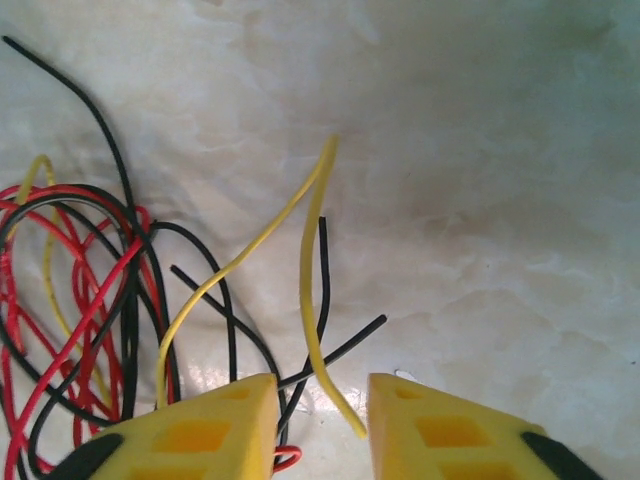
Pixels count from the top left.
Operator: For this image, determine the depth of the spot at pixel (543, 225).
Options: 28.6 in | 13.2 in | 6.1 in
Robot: 6.1 in
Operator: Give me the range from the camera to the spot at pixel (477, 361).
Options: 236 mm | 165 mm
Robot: 165 mm
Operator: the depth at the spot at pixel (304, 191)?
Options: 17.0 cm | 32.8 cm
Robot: 17.0 cm
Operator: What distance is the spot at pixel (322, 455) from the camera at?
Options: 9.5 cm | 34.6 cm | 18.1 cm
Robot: 18.1 cm
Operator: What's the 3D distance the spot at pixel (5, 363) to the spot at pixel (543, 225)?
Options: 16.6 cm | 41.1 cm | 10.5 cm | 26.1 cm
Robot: 26.1 cm
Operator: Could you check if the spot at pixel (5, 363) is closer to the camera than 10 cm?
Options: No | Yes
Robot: No
